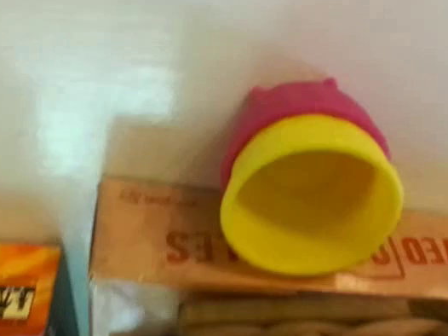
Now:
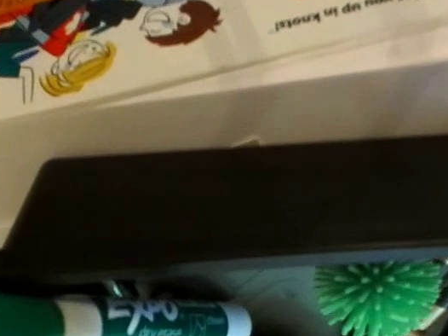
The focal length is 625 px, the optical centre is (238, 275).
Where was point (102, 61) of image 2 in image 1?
out of view
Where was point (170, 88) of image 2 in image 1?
out of view
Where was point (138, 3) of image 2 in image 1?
out of view
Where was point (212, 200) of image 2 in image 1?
out of view
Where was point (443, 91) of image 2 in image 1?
out of view
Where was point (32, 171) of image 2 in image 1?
out of view
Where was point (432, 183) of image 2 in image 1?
out of view
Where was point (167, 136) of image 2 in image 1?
out of view
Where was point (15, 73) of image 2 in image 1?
out of view
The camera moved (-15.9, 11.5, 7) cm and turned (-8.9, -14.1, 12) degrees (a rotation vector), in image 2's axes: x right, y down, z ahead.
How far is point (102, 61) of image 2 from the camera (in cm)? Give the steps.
Same point in image 1: out of view, so can't triangulate
Estimated depth ~ 18.3 cm
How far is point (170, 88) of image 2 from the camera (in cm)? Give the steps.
Same point in image 1: out of view, so can't triangulate
Estimated depth ~ 17.0 cm
